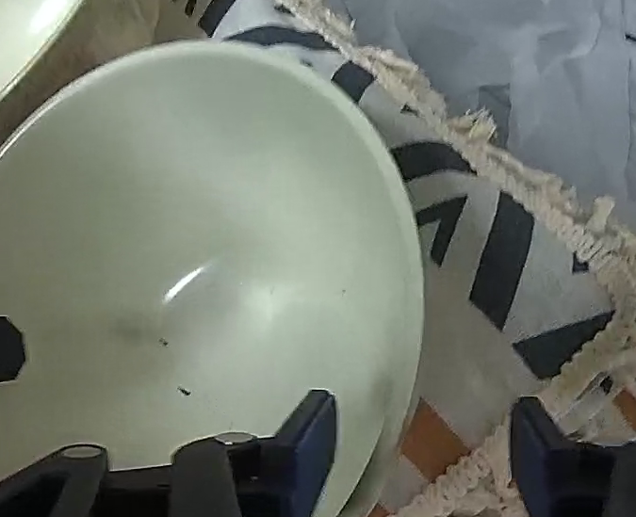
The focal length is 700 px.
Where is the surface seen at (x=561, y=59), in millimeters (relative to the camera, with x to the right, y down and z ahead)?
(273, -228, 742)

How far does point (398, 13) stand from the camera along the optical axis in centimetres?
82.9

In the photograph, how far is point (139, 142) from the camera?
0.20m

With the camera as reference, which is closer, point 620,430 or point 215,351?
point 620,430

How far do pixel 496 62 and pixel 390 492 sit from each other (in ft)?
2.17

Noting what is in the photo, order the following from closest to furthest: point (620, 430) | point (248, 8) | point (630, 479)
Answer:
point (630, 479), point (620, 430), point (248, 8)

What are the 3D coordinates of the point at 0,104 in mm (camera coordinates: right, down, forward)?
(-104, -48, 207)

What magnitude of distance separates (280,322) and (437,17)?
676mm

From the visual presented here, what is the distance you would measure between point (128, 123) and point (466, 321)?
0.380ft

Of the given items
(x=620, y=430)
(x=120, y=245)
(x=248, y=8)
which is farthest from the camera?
(x=248, y=8)

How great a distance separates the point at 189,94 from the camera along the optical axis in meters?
0.19

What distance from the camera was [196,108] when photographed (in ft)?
0.63

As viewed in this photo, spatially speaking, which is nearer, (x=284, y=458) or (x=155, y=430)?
(x=284, y=458)

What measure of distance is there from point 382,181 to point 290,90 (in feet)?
0.13

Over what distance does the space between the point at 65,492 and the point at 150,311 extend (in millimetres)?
152

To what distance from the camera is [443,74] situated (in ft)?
2.60

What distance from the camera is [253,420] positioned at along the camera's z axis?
21.7cm

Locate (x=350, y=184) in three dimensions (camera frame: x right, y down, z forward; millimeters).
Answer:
(8, -18, 170)

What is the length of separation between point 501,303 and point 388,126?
0.242 ft

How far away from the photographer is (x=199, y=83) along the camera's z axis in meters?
0.18

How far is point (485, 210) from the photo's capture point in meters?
0.21

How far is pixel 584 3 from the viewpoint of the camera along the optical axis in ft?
2.41
